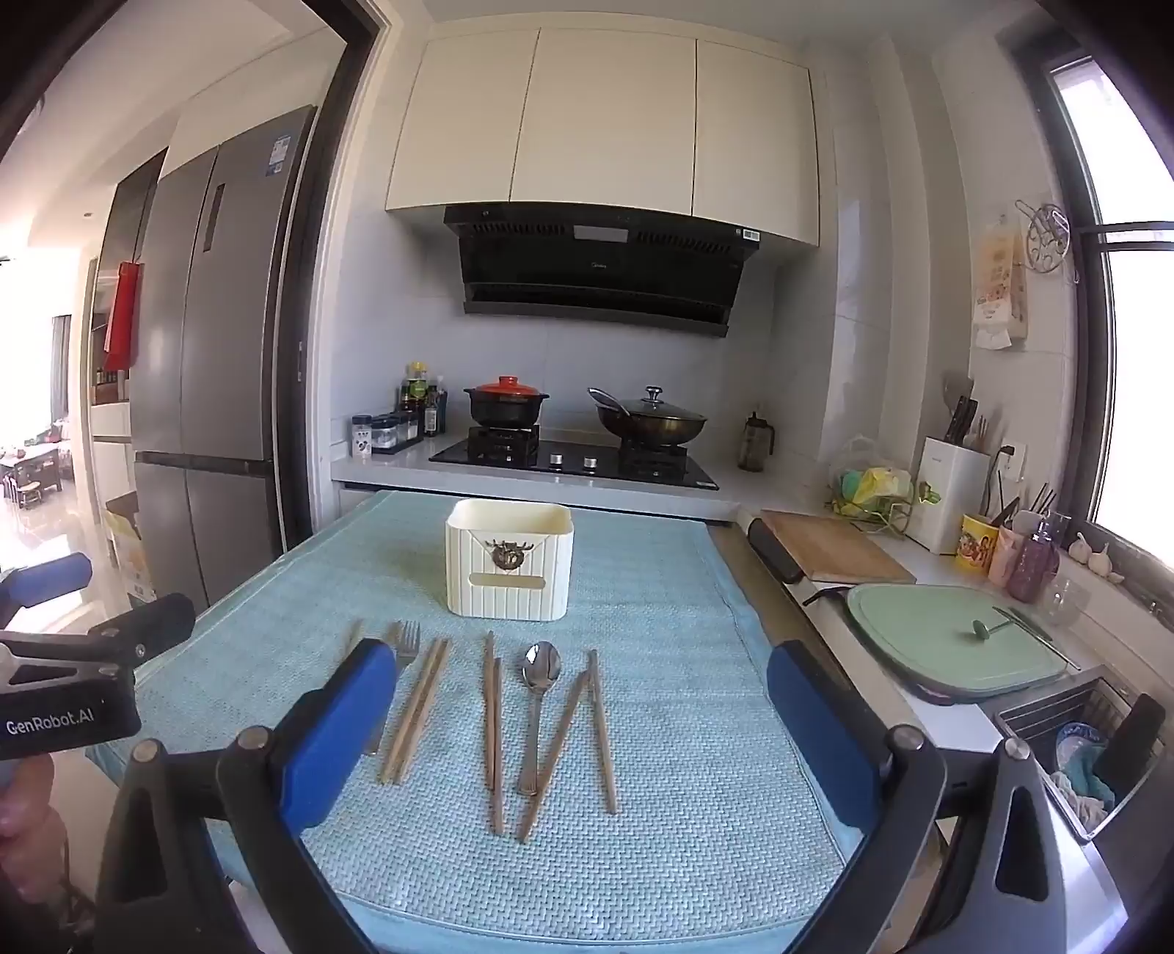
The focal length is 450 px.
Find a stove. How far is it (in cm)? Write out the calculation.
Position in the image: (519, 448)
Endpoints: (461, 441), (698, 465)
Span in pixels = √((698 − 461)² + (465 − 441)²) = 238 px
Physical span ≈ 70.2 cm
Distance = focal length × physical span ÷ span in pixels = 450 × 70.2 ÷ 238 = 132.7 cm
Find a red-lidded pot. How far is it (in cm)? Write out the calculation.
Position in the image: (503, 402)
Endpoints: (470, 402), (541, 402)
Span in pixels = 541 − 470 = 71 px
Physical span ≈ 20.0 cm
Distance = focal length × physical span ÷ span in pixels = 450 × 20.0 ÷ 71 = 126.8 cm
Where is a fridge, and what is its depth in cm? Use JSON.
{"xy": [221, 326], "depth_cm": 87.4}
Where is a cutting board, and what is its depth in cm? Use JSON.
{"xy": [829, 548], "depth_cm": 69.7}
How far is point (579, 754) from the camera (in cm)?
36.2
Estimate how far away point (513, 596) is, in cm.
55.8
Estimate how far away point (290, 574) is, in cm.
59.3
